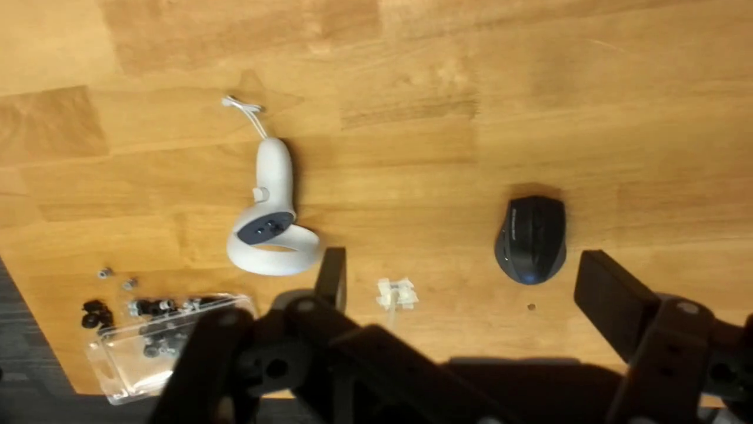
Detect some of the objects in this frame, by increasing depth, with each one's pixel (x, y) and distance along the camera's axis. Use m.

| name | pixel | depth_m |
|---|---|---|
| black computer mouse | [530, 247] | 0.432 |
| black plastic part | [261, 229] | 0.458 |
| white VR controller | [265, 239] | 0.483 |
| clear plastic container | [132, 363] | 0.552 |
| black plastic part | [149, 351] | 0.570 |
| black plastic part | [93, 305] | 0.593 |
| black plastic part | [90, 320] | 0.593 |
| black plastic part | [106, 316] | 0.597 |

